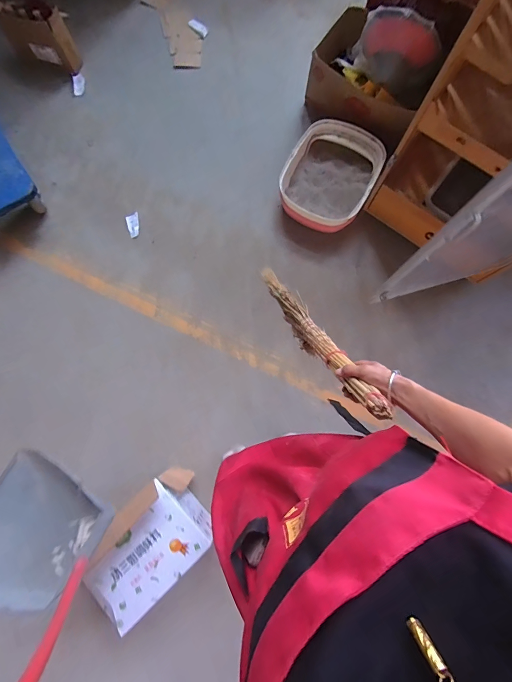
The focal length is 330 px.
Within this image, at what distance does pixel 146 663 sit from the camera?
1.27 meters

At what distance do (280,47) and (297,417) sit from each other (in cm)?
194.9

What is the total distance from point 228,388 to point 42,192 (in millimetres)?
1299

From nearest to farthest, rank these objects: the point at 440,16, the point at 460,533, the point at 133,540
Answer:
1. the point at 460,533
2. the point at 133,540
3. the point at 440,16

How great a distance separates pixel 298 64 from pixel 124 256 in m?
1.39

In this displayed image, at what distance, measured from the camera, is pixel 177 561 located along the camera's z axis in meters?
1.08

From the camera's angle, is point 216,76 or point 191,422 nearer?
point 191,422

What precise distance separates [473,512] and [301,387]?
1.22m

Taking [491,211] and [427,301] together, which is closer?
[491,211]

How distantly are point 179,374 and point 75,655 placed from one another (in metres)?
1.04

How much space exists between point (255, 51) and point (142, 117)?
0.73 meters

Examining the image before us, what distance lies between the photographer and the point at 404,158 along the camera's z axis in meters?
1.26

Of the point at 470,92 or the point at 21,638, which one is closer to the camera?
the point at 470,92

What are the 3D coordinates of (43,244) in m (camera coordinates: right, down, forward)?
(-0.993, -0.452, 1.542)

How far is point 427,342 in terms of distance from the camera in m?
1.44

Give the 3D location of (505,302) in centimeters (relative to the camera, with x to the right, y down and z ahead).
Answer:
(111.8, -17.1, 147.8)

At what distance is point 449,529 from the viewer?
0.600 feet

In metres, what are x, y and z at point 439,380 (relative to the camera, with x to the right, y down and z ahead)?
(0.786, 0.171, 1.414)

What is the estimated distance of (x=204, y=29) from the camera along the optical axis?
1828mm

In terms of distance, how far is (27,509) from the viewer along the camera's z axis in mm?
766

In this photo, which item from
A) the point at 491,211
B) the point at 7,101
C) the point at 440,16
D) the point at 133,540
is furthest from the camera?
the point at 7,101

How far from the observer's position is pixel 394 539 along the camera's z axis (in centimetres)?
19.2

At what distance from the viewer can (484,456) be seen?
397 millimetres
